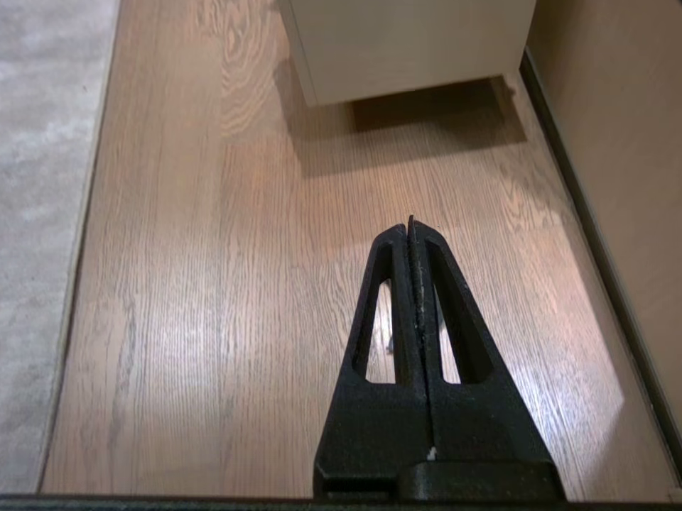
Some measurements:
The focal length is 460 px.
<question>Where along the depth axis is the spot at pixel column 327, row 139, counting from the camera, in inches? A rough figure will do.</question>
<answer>35 inches</answer>
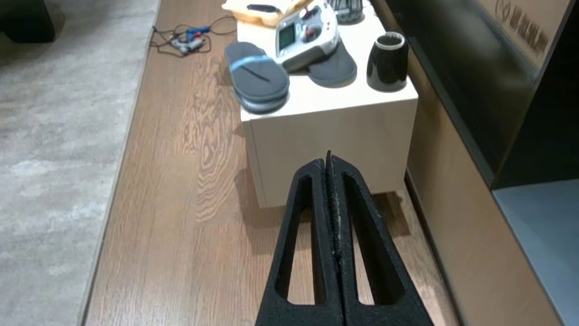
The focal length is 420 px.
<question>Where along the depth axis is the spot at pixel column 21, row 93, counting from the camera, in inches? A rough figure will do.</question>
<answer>67 inches</answer>
